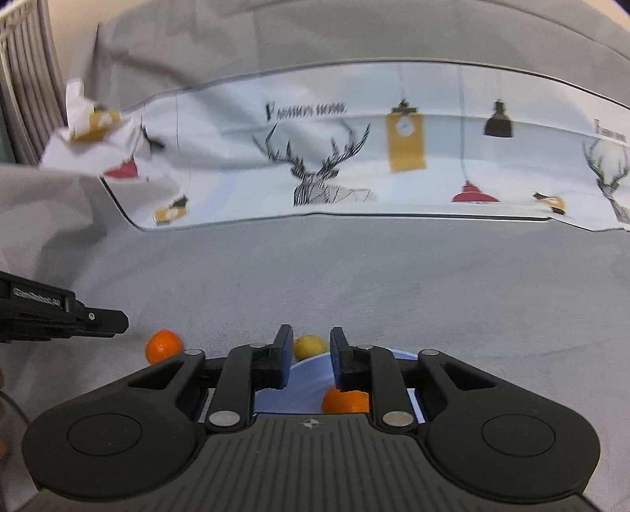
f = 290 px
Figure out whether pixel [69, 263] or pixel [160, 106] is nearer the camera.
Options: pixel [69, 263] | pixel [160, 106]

pixel [69, 263]

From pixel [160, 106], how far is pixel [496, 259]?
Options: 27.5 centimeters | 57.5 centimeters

57.5 centimeters

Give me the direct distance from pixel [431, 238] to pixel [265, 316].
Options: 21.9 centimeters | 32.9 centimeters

21.9 centimeters

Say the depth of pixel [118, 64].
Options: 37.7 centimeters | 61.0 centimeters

37.7 centimeters

